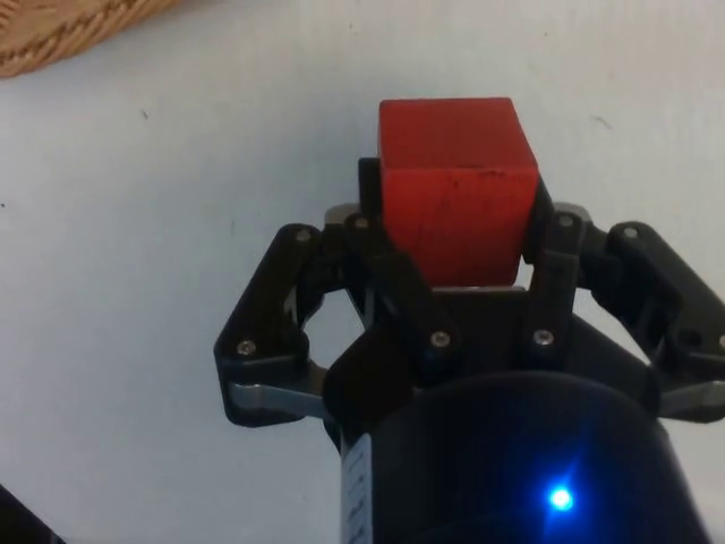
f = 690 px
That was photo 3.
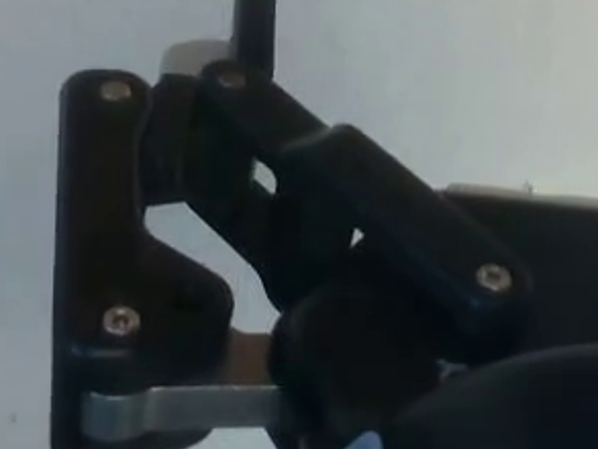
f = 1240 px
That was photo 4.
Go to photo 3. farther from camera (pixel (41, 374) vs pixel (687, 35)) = Pixel (41, 374).
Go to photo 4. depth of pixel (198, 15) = 454 mm.
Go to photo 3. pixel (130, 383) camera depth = 522 mm.
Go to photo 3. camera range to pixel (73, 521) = 635 mm.
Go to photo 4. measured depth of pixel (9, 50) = 470 mm.
